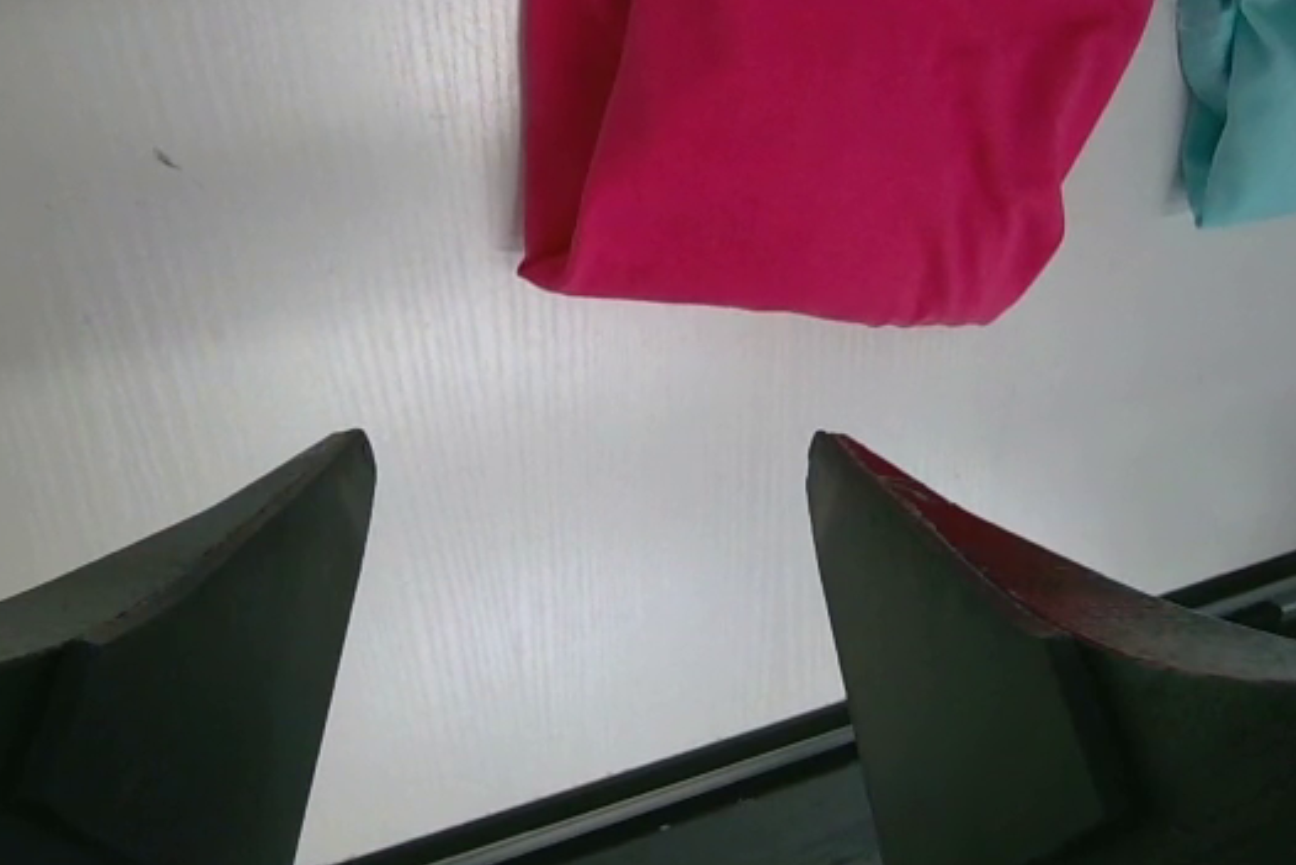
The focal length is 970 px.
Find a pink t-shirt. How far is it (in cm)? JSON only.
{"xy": [863, 8], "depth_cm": 26.1}
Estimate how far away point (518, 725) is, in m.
0.371
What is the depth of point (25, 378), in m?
0.265
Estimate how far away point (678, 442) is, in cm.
34.8
